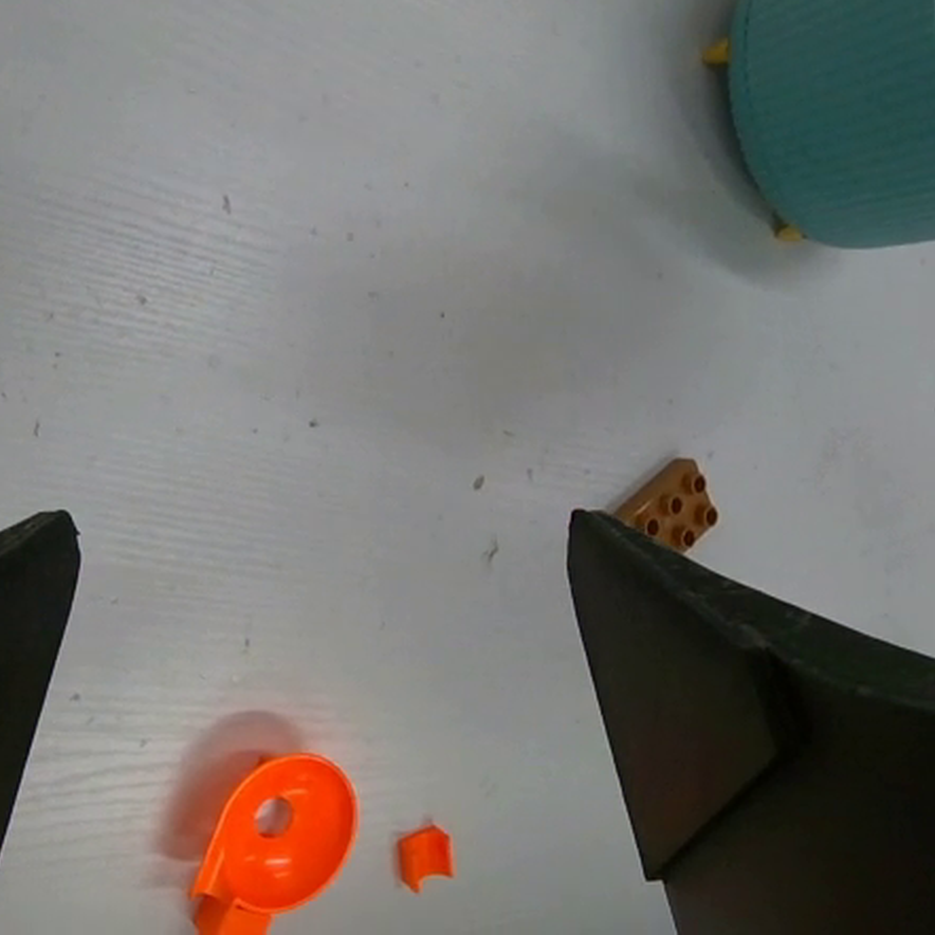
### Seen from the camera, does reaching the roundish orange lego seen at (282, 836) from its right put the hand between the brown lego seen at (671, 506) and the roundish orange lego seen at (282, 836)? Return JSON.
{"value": "yes"}

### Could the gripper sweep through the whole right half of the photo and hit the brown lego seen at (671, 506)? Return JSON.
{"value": "yes"}

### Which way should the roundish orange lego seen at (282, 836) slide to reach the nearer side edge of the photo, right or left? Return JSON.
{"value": "left"}

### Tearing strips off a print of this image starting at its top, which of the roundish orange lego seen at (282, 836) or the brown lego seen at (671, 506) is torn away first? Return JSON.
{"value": "the brown lego"}

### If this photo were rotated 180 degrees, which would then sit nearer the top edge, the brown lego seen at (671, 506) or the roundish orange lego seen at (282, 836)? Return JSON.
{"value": "the roundish orange lego"}

